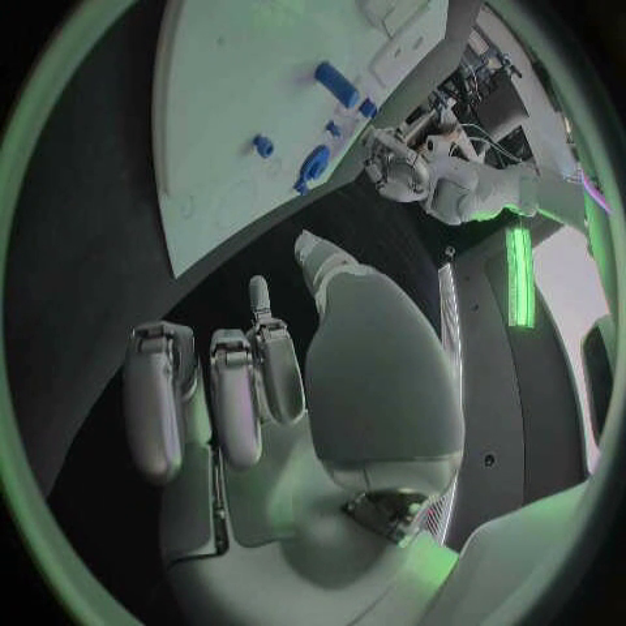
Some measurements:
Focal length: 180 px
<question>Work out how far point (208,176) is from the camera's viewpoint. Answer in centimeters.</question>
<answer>11.3 cm</answer>
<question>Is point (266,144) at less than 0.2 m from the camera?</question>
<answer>Yes</answer>
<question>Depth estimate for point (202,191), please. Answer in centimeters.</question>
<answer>12.1 cm</answer>
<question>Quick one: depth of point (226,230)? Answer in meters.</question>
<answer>0.209 m</answer>
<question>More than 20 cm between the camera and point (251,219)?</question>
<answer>Yes</answer>
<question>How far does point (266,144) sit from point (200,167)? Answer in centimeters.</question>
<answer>5.3 cm</answer>
